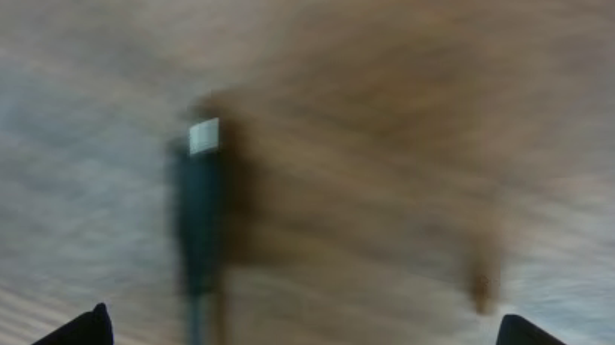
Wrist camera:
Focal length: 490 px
The distance between the lens and the spot at pixel (564, 213) is 9 cm.
In this image, the depth of the spot at pixel (460, 327) is roughly 11 cm.
Along the optical axis, the spot at pixel (61, 222) is offset behind the spot at pixel (547, 204) by 2 cm.
The camera is separated from the spot at pixel (454, 77) by 9 cm.
Measured from the camera, the spot at pixel (207, 222) sits behind the spot at pixel (383, 76) by 2 cm.
